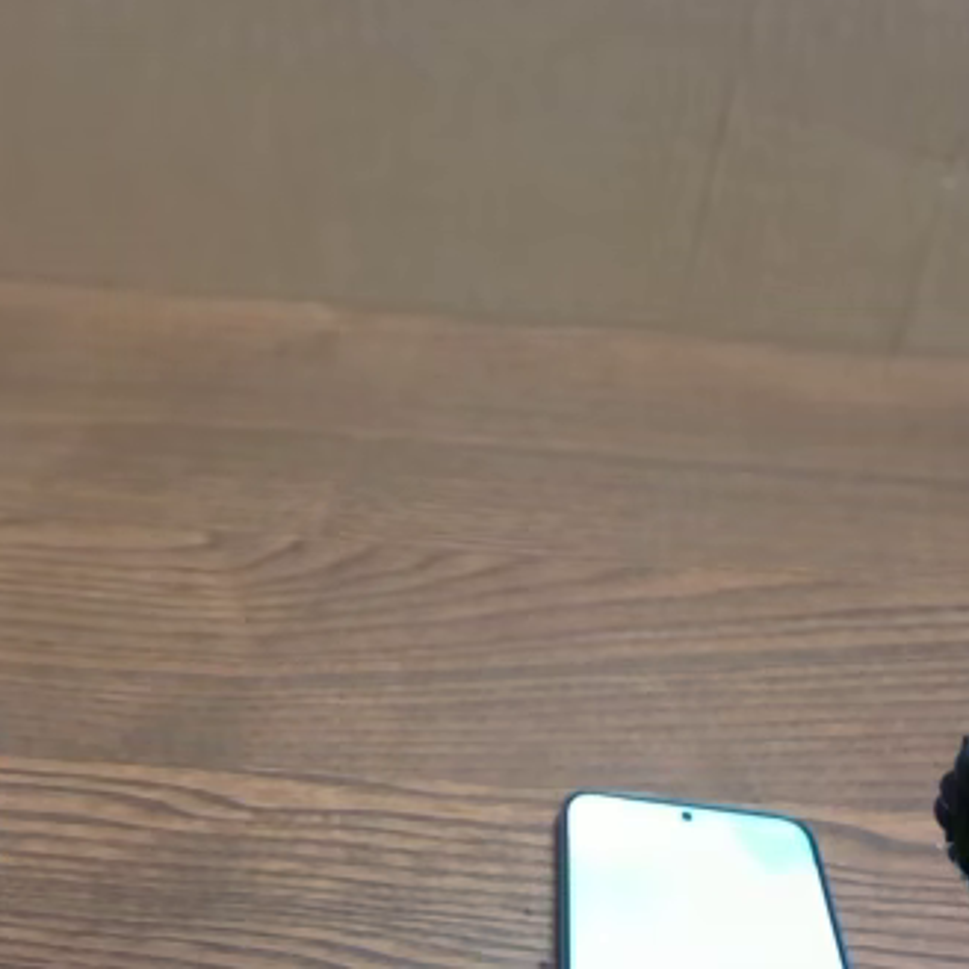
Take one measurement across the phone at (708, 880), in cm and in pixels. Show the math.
Physical span ≈ 7.7 cm
Endpoints: (559, 880), (825, 880)
Span in pixels = 825 − 559 = 266 px
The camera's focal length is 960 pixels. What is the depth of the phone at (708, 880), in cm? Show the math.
Depth = focal length × physical span / span in pixels = 960 × 7.7 / 266 = 27.8 cm
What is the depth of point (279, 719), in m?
0.318
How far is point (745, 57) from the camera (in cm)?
55.3
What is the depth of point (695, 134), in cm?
57.2
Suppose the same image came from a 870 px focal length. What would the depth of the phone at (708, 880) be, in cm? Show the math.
Depth = focal length × physical span / span in pixels = 870 × 7.7 / 266 = 25.2 cm
